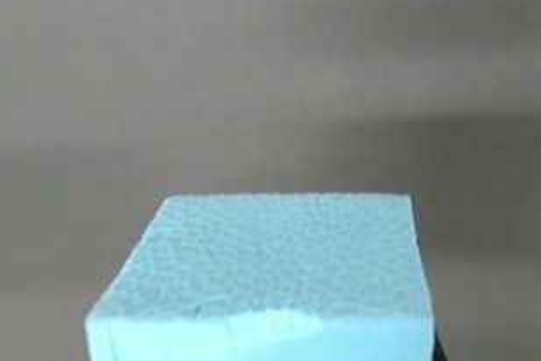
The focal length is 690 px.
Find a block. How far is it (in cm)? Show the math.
Pixel: (261, 330)
Opposite edges: (90, 354), (430, 354)
Size in the image = 430 - 90 = 340 px
True size ≈ 5.7 cm
Depth = focal length × true size / size in the image = 690 × 5.7 / 340 = 11.6 cm
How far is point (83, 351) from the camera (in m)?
0.351
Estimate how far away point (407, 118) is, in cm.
30.7
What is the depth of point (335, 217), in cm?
14.7
